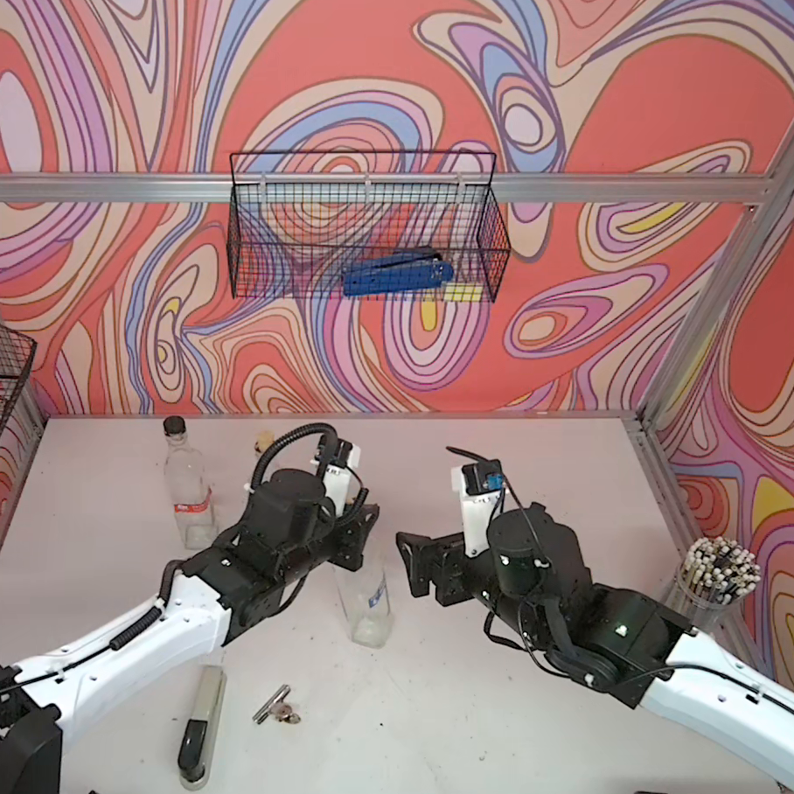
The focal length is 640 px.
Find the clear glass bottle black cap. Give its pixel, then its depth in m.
(183, 463), 0.890 m
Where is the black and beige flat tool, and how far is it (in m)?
(196, 749), 0.796 m
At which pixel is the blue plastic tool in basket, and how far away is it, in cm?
(428, 268), 87.9 cm
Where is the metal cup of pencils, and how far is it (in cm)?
(719, 569), 80.1 cm
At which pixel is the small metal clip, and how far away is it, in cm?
(275, 705), 87.3 cm
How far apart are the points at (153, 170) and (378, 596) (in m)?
0.675
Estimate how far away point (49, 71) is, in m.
0.816
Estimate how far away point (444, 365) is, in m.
1.191
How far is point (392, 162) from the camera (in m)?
0.917
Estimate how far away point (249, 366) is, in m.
1.186
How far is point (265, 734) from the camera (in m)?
0.854
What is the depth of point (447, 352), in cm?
116.5
